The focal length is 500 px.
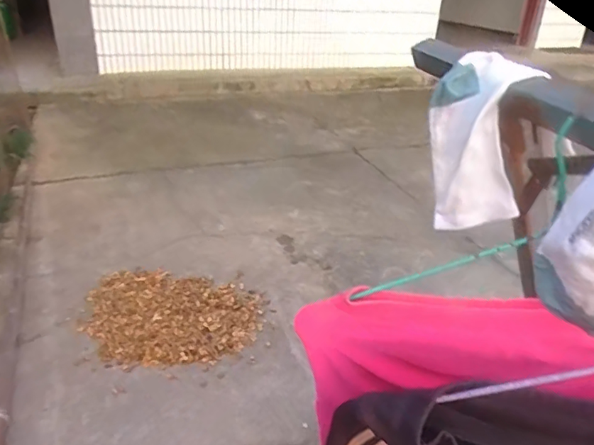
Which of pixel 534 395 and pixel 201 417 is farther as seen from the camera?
pixel 201 417

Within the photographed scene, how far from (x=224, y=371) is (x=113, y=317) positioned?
0.618 metres

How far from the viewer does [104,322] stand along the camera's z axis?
2.165 m

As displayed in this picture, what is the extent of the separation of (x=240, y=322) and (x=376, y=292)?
1903 mm

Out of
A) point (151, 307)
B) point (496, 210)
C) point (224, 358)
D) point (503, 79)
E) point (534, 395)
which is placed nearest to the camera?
point (534, 395)

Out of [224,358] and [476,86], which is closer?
[476,86]

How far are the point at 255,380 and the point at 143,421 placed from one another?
1.402 ft

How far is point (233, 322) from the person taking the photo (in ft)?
7.372

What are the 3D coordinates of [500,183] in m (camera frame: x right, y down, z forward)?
(0.180, -0.034, 0.438)

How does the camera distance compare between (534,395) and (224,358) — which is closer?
(534,395)

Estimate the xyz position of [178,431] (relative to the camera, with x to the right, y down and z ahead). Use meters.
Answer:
(-0.402, 0.711, 1.684)

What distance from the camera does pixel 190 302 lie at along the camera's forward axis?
7.778 feet

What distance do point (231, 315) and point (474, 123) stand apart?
1982 mm

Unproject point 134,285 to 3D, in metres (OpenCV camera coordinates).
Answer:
(-0.812, 0.317, 2.482)

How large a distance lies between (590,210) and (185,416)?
170.4 centimetres

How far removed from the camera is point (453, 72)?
0.441 meters

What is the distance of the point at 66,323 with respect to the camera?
2258mm

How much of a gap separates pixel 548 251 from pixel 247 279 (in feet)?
7.276

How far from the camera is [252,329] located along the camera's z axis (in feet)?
7.197

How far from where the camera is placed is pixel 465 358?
41.8 cm

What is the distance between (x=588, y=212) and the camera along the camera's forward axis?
0.317m

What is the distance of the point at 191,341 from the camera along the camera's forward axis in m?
2.120

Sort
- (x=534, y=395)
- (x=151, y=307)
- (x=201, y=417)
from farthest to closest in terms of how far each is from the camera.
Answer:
(x=151, y=307) → (x=201, y=417) → (x=534, y=395)
